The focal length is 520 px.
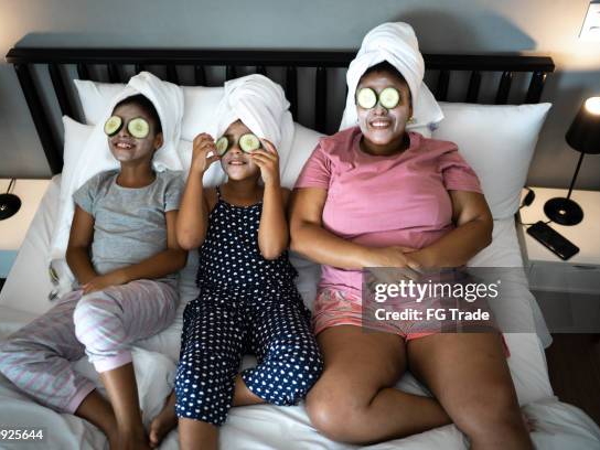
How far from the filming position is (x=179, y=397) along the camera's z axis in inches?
49.7

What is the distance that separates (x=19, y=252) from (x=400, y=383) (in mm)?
1412

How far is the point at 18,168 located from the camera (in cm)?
230

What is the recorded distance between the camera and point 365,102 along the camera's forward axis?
5.05 feet

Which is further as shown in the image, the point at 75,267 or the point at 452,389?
the point at 75,267

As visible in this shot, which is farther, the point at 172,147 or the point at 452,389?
the point at 172,147

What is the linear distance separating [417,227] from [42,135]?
1.55 meters

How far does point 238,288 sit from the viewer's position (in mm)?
1570

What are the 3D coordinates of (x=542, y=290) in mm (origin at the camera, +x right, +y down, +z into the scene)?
(943, 256, 2006)

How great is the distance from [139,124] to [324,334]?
34.3 inches

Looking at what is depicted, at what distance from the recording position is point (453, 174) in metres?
1.61

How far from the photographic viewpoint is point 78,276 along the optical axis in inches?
63.6

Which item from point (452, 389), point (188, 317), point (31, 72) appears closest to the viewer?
point (452, 389)

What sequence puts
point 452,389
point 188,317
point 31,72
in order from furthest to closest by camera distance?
point 31,72, point 188,317, point 452,389

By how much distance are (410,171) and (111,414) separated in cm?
108

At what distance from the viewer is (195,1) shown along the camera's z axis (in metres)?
1.79

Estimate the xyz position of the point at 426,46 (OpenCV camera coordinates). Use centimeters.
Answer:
(45, -64, 185)

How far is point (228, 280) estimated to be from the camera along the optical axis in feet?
5.18

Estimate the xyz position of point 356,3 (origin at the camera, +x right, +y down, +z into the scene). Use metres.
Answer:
(0.19, -0.76, 1.77)

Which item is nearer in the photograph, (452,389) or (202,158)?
(452,389)

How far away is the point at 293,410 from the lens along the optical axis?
135 centimetres

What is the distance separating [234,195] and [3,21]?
3.62 feet

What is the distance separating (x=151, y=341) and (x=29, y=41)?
4.12 ft
